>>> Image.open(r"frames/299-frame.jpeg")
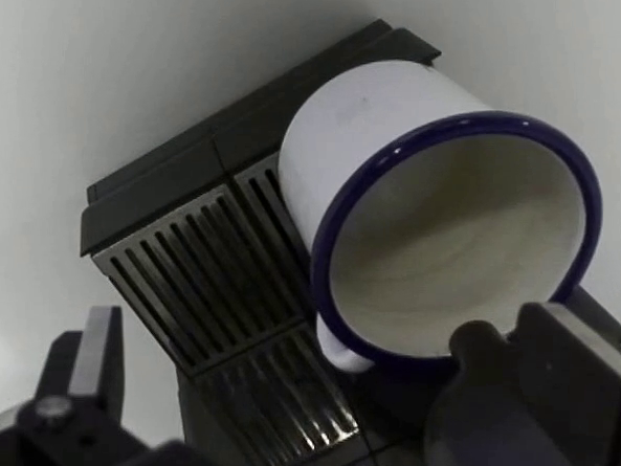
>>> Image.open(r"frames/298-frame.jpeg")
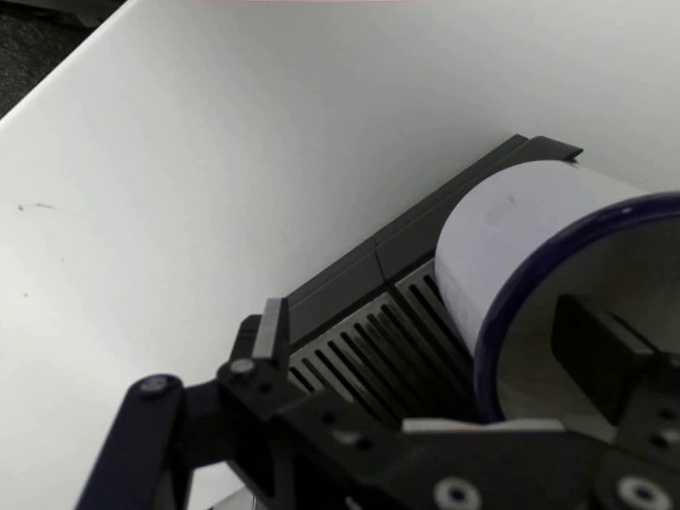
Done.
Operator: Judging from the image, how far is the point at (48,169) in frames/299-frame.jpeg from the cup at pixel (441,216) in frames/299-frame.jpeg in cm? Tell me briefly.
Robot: Roughly 19 cm in a straight line.
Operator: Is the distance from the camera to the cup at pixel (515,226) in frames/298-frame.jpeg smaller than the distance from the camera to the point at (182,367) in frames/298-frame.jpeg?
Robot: yes
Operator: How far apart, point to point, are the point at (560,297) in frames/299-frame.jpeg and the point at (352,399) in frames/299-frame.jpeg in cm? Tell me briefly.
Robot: 9 cm or so.
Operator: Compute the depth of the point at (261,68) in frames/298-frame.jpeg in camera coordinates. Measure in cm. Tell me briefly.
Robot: Roughly 25 cm.
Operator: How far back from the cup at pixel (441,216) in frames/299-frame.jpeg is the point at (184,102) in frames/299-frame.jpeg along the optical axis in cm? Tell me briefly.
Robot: Approximately 5 cm.
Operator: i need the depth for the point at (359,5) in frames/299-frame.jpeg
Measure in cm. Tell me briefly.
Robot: Somewhere near 35 cm.
